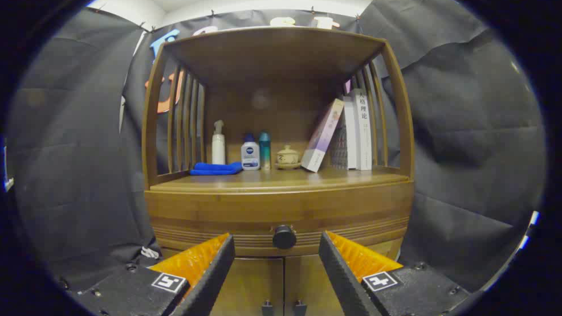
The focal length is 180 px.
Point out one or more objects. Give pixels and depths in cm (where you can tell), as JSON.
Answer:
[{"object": "white pump bottle", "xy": [218, 143], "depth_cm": 58.0}, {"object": "teal bottle", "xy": [265, 150], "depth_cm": 60.8}, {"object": "folded blue cloth", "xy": [216, 168], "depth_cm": 48.9}, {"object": "drawer", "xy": [227, 217], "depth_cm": 28.4}, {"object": "table", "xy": [278, 179]}, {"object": "wooden cabinet", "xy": [278, 206], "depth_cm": 28.8}]

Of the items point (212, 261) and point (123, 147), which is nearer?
point (212, 261)

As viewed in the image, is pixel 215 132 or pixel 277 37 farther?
pixel 215 132

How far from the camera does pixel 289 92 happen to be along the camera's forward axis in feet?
2.07

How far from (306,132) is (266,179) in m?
0.31

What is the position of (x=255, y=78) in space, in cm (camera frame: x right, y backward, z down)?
(-8.5, -57.2, -31.3)

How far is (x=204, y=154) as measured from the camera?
0.61 m

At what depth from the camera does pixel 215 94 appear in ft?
2.03

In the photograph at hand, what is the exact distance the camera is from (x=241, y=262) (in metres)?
0.28

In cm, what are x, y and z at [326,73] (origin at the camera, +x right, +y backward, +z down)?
(15.0, -53.0, -32.1)

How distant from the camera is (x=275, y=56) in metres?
0.42

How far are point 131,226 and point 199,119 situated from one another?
1.07m

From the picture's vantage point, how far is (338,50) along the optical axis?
1.228 feet

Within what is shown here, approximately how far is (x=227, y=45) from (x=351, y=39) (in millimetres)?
292

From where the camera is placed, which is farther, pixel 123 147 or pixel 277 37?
pixel 123 147

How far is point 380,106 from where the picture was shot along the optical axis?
0.40 meters

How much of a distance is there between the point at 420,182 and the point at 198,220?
0.99 metres

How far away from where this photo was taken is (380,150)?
0.45m
